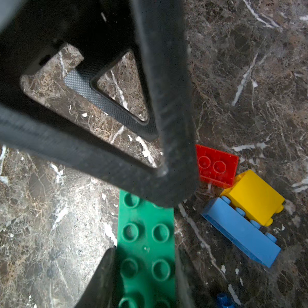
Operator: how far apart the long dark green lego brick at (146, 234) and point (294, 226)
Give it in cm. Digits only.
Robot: 18.3
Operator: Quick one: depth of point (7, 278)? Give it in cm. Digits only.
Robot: 18.0
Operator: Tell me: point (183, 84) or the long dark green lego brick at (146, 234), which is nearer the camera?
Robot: point (183, 84)
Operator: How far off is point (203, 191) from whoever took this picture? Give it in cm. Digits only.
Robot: 20.1
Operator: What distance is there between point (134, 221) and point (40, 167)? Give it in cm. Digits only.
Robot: 18.6
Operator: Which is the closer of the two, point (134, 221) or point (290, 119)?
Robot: point (134, 221)
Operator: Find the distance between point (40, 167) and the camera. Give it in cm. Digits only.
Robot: 21.4
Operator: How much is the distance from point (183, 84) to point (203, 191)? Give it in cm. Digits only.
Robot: 17.6
